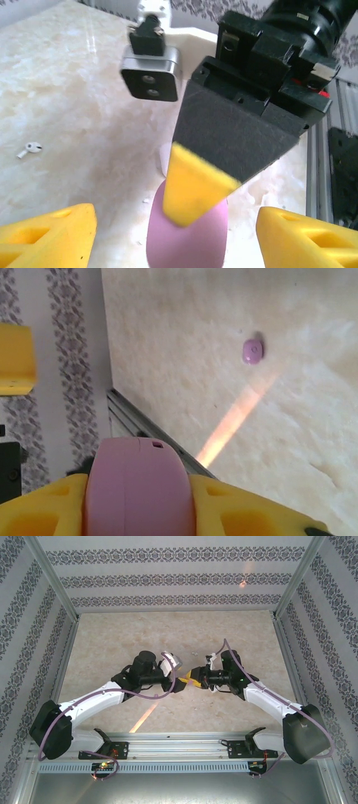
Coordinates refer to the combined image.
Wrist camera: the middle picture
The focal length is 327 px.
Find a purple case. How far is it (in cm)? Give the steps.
Pixel: (137, 485)
Opposite edges: (85, 500), (191, 500)
Size in the image = 191 - 85 = 106 px
Actual size: about 2.4 cm
Depth = focal length * actual size / size in the image = 327 * 2.4 / 106 = 7.4 cm
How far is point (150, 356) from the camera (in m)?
0.499
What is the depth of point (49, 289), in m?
0.703
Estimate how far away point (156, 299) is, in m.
0.444
